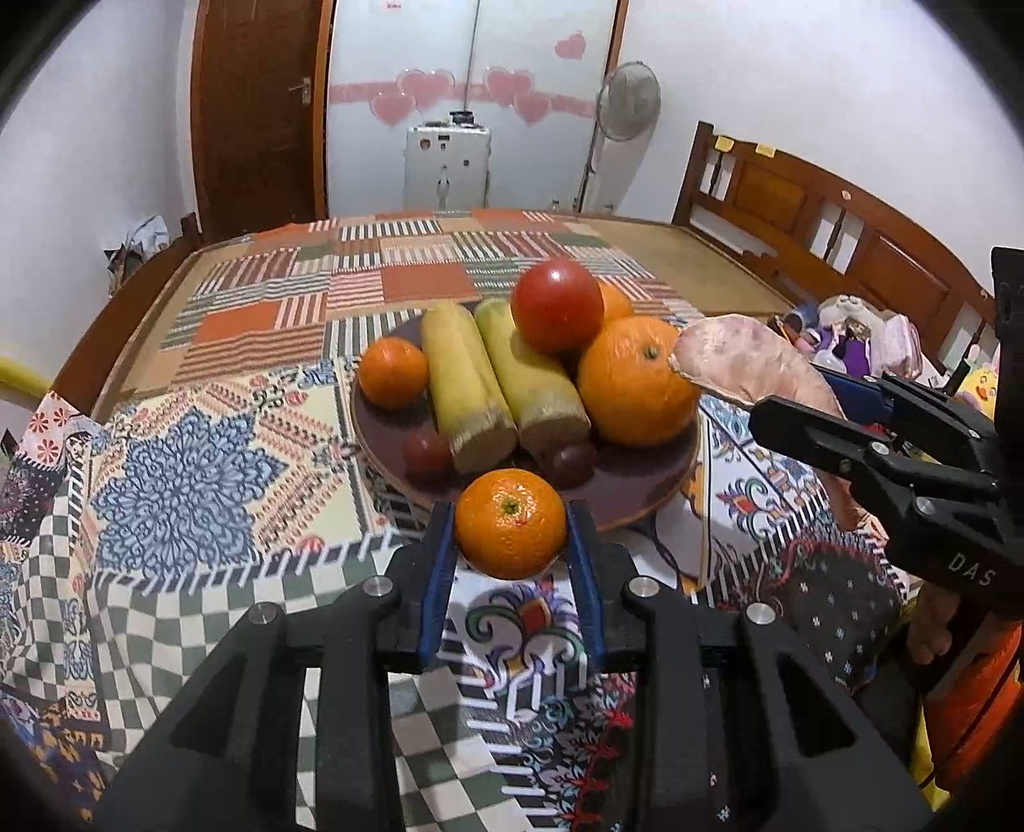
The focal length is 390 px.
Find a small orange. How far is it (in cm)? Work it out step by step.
Position in the image: (510, 518)
Edges: (455, 524), (566, 524)
Apparent size = 566 - 455 = 111 px
Real size ≈ 3.1 cm
Distance from the camera = focal length × real size / apparent size = 390 × 3.1 / 111 = 10.9 cm
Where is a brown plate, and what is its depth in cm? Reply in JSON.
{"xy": [631, 484], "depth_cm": 18.3}
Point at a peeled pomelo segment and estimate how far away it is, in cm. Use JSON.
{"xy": [730, 356], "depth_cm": 12.7}
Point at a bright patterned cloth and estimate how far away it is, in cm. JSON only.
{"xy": [225, 489], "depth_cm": 16.7}
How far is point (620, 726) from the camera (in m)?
0.110
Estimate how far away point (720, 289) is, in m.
0.992
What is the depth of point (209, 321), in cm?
59.0
